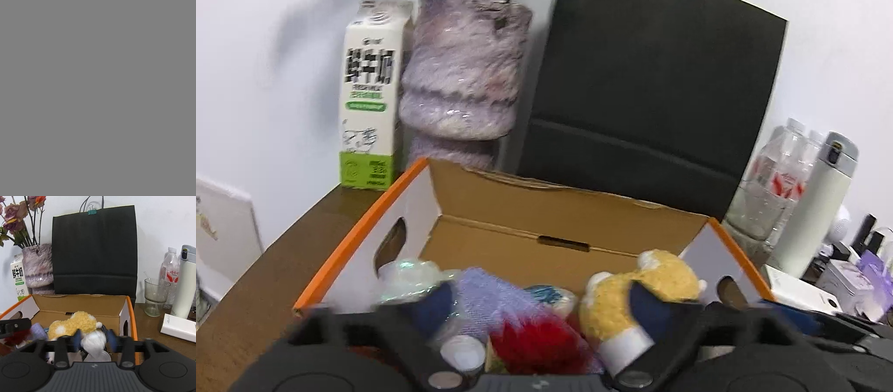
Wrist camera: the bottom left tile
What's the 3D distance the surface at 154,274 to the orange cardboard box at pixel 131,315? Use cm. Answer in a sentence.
It comes to 25.8 cm.
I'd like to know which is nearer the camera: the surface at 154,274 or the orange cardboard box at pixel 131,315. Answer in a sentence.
The nearer one is the orange cardboard box at pixel 131,315.
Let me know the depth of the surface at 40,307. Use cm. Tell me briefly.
About 36.7 cm.
